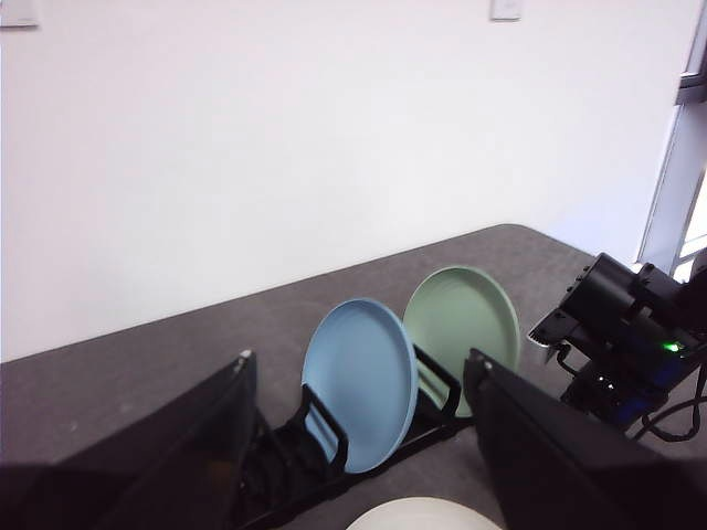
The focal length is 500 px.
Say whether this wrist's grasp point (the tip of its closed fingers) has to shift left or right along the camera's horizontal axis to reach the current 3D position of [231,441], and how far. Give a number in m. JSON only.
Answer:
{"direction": "left", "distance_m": 0.028}

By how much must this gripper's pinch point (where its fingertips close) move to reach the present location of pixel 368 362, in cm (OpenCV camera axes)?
(0.8, 9.1, 47.8)

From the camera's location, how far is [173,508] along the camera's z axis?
8.6 centimetres

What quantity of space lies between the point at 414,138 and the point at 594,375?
669 mm

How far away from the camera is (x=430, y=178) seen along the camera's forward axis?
107.3cm

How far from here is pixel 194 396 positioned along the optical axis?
0.340 ft

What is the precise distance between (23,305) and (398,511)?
0.63m

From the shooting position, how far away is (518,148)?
117.5 cm

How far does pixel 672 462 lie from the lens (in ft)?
0.21

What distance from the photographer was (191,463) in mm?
92

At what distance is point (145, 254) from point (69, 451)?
0.32 meters

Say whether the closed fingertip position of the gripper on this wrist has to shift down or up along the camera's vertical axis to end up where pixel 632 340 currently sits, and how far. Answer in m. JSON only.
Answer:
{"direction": "down", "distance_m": 0.034}

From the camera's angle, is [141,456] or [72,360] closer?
[141,456]

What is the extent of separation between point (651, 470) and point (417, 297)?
64.9cm

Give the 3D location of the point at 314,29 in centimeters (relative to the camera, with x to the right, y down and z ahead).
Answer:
(-7.7, -38.3, 81.4)

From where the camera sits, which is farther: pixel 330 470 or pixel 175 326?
pixel 175 326

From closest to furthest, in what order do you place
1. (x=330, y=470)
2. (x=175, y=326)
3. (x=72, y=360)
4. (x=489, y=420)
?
(x=489, y=420) → (x=330, y=470) → (x=72, y=360) → (x=175, y=326)

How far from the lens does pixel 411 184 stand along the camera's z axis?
105.3 centimetres

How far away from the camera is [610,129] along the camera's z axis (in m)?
1.33

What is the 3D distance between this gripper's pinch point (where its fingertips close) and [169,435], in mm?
56

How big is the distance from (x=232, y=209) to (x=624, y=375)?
65.8cm

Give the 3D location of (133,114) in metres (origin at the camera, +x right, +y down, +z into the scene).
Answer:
(-0.331, -0.220, 0.731)

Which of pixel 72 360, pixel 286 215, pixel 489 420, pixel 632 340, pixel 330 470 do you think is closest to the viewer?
pixel 489 420

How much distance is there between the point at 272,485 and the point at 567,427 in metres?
0.54

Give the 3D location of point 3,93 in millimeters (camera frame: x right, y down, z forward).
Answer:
(-459, -221, 642)

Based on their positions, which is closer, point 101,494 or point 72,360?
point 101,494

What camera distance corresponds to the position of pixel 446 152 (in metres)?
1.07
